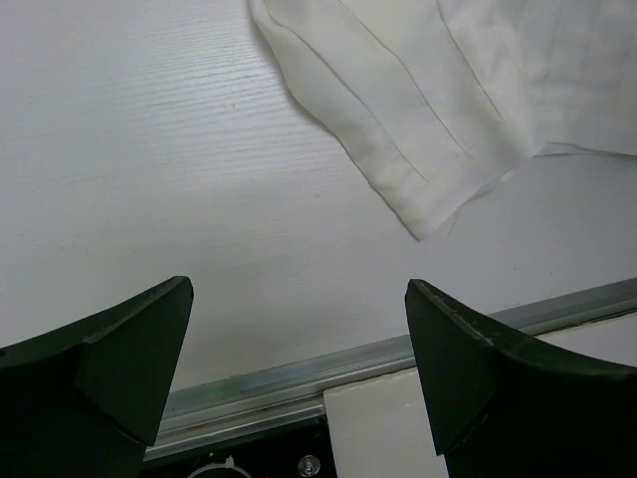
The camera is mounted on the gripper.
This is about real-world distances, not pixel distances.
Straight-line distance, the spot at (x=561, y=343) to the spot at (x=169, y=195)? 370mm
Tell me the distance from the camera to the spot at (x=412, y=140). 315mm
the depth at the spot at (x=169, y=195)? 288mm
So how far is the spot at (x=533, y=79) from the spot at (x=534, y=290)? 186mm
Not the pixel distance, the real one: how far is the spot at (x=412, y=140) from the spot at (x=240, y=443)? 287mm
